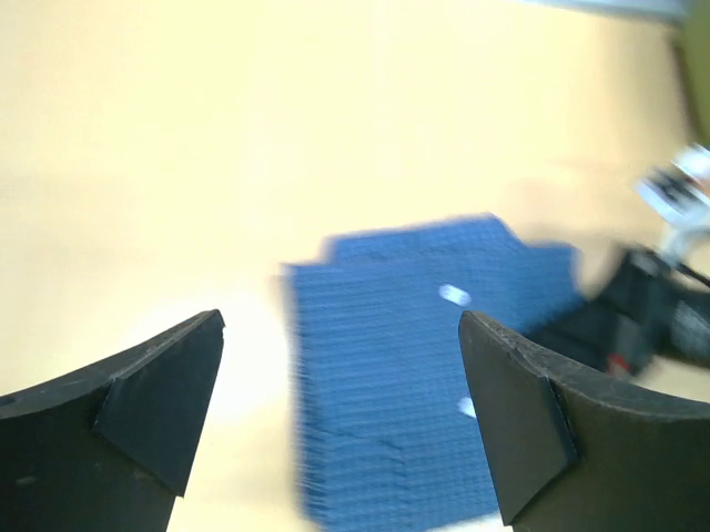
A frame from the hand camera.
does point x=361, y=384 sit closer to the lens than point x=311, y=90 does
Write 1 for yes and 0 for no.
1
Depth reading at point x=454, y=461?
Roughly 0.323m.
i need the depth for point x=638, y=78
It's roughly 0.496m from the lens.
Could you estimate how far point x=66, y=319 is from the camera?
0.343m, roughly.
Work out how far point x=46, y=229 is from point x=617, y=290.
Best guess: 0.455m.
